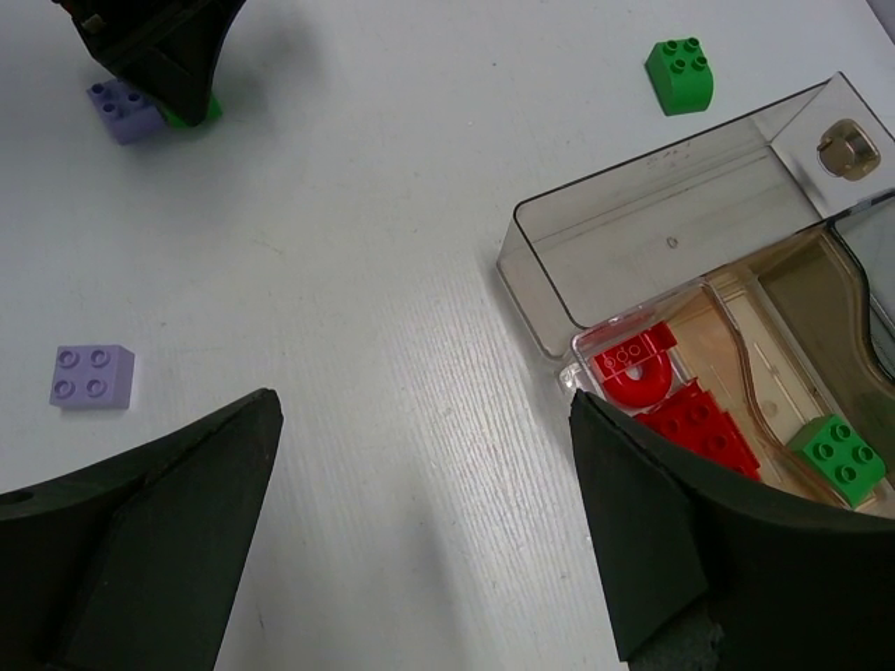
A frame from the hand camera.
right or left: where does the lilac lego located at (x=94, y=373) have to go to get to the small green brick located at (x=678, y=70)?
Right

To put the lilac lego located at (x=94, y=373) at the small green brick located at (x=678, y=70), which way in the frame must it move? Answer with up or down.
Up

